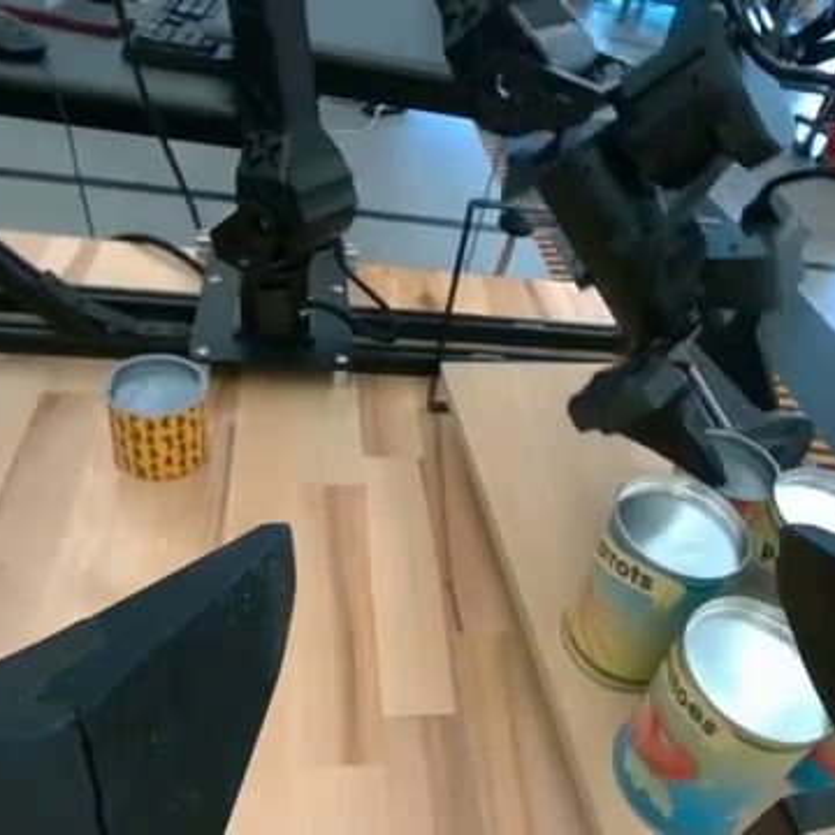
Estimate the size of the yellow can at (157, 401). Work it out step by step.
True size ≈ 8.6 cm
Opposite edges: (157, 356), (157, 478)
Size in pixels = 478 - 356 = 122 px
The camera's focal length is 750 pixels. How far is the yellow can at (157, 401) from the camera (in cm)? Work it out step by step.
Depth = focal length × true size / size in pixels = 750 × 8.6 / 122 = 52.9 cm
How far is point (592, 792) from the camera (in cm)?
35.7
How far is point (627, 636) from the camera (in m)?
0.375
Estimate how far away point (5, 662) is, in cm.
6.5
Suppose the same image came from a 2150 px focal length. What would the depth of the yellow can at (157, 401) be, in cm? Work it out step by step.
Depth = focal length × true size / size in pixels = 2150 × 8.6 / 122 = 151.6 cm
